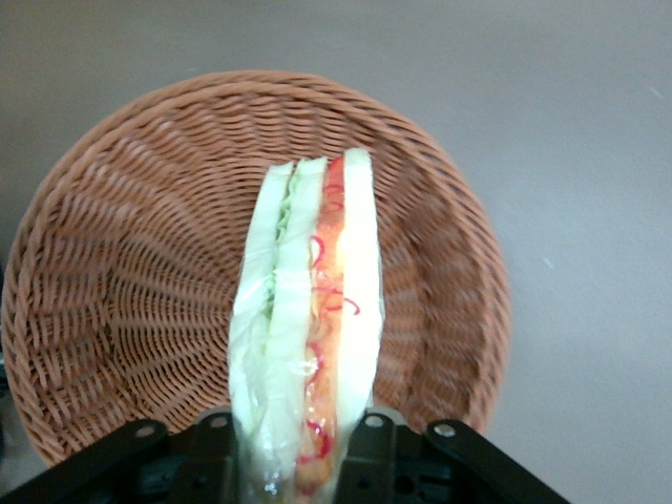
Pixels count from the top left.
Please tell me the depth of the basket at (126, 273) as seen from the camera. [inches] Number only. Answer: 10.7
Is the sandwich at (311, 305) out past 2 inches from the camera? Reply YES or NO. Answer: YES
Tell me the distance between the camera and the spot at pixel (441, 270). [inches] Number only. Answer: 10.1
depth of the spot at pixel (228, 222)
[inches] Number only. Answer: 10.7
Any idea how far the spot at pixel (210, 282) is from the basket at (126, 273) in inches? Number only. Answer: 2.2
How far from the camera would you say the spot at pixel (297, 130) is in inches? Number only. Answer: 9.9
